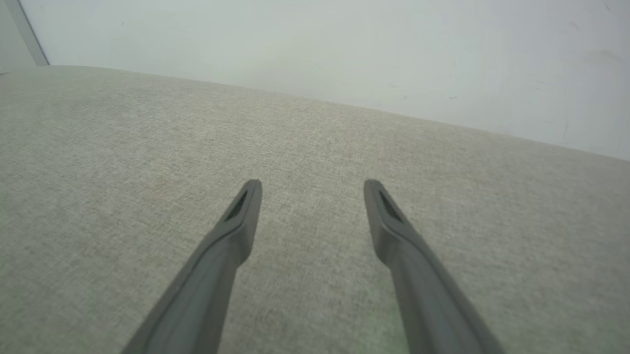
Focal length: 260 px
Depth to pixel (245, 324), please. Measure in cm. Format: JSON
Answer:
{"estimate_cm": 8.8}
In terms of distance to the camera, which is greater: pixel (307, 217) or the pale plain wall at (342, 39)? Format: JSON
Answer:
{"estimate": "pale plain wall at (342, 39)"}
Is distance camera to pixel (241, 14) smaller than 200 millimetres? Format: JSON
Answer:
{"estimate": false}
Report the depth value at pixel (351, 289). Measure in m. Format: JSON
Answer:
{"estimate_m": 0.099}
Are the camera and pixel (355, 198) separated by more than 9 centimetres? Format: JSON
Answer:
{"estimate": true}
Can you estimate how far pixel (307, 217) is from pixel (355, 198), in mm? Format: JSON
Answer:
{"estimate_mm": 30}
